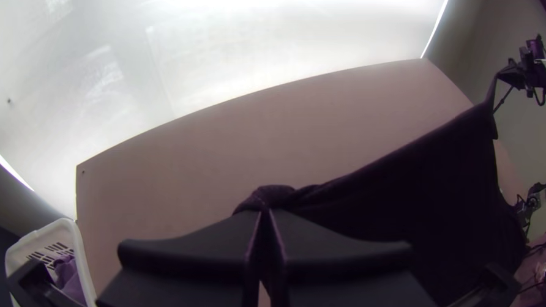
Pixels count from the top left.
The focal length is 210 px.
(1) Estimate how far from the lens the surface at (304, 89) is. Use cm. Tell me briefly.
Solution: Maybe 43.3 centimeters.
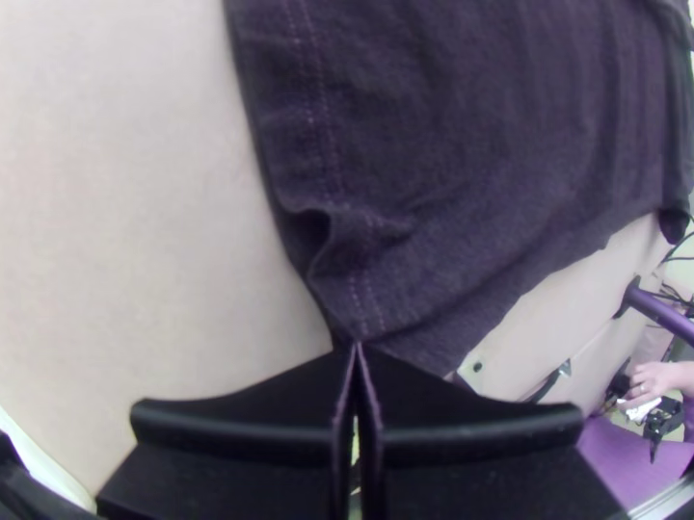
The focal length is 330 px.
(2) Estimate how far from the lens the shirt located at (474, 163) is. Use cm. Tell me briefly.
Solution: Maybe 15.0 centimeters.
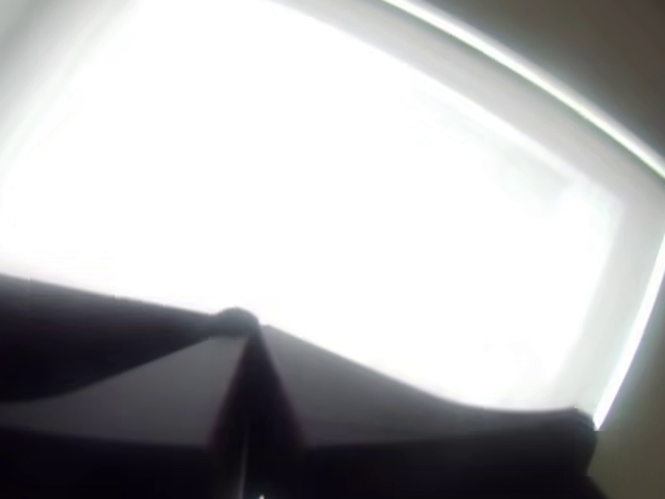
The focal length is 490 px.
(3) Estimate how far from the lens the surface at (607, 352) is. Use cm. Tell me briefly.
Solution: Maybe 77.5 centimeters.
